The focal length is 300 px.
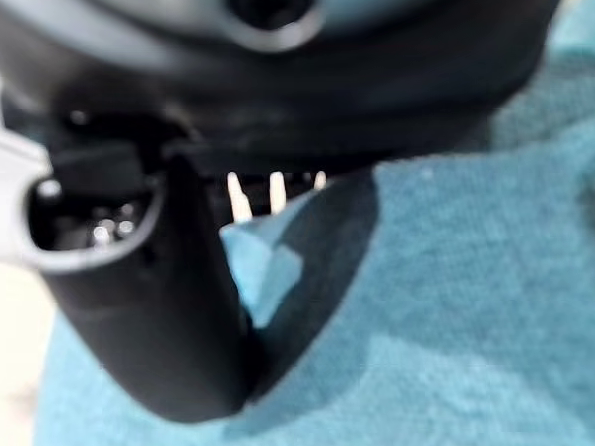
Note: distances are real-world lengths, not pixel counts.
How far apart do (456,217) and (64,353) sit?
0.201 m

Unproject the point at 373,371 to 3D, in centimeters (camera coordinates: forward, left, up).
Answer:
(7.9, -2.0, -3.9)

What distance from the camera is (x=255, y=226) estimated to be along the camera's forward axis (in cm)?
11.4

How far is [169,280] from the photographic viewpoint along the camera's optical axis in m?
0.063

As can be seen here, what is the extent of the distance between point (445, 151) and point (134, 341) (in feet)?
0.290

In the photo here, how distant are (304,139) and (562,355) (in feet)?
0.239

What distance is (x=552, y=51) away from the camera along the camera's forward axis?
84 mm

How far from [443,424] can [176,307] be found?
0.067 metres

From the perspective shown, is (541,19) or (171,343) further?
(171,343)

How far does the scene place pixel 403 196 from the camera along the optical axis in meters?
0.090

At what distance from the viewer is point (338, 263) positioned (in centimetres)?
8.9

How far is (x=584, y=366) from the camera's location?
62 mm

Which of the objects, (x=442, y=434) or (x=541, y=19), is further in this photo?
(x=442, y=434)

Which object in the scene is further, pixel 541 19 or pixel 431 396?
pixel 431 396

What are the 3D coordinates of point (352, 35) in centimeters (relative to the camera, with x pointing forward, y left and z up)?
(4.5, -0.8, 2.7)

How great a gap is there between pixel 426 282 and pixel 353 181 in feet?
0.120

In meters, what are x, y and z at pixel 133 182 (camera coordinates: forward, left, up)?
(0.061, 0.033, 0.008)

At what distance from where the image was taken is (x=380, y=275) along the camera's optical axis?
3.39 inches

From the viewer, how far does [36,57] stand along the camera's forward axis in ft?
0.141

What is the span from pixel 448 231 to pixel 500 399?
41 millimetres

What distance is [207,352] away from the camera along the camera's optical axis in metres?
0.076
